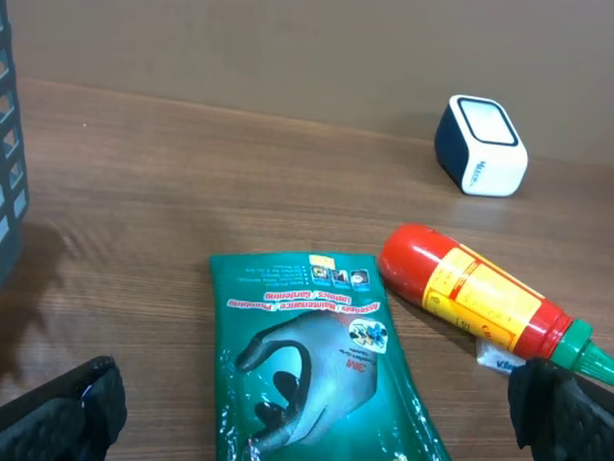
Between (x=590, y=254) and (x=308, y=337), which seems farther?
(x=590, y=254)

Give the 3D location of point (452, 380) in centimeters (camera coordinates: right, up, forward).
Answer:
(10.5, -10.8, 29.3)

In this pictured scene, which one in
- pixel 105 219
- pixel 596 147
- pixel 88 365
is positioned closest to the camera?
pixel 88 365

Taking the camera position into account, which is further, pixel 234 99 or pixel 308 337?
pixel 234 99

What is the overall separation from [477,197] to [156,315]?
1.347 feet

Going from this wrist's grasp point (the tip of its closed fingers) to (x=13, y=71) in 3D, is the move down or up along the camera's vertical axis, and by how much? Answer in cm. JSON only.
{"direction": "up", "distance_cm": 12.9}

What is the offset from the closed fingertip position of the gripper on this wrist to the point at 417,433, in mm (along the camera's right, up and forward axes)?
(62, -85, 144)

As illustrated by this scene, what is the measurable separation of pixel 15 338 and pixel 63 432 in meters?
0.232

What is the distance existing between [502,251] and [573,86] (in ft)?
1.135

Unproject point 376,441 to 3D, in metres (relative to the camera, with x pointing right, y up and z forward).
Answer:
(0.039, -0.119, 0.231)

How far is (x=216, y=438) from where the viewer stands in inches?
8.86

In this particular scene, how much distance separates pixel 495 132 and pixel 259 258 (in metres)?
0.367

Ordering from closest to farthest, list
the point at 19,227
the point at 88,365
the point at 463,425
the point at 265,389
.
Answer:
the point at 88,365
the point at 265,389
the point at 463,425
the point at 19,227

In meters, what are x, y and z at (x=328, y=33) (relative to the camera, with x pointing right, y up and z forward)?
(0.028, 0.257, 0.541)

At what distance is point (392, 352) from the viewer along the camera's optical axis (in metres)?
0.284

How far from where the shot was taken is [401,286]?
0.335 metres

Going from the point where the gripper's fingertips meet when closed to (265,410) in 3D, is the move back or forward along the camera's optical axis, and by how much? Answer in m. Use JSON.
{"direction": "forward", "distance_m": 0.139}

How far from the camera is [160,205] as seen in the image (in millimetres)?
394

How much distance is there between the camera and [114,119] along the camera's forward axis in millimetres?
510

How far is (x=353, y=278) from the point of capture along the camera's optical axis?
0.337 metres

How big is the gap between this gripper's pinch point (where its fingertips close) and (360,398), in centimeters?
17.1

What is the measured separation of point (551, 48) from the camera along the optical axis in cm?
56.5

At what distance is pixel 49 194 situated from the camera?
0.379 m

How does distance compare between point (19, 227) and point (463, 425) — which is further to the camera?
point (19, 227)

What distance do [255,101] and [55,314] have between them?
40.3cm

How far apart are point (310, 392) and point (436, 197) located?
332 mm

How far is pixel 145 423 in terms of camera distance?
0.236 metres
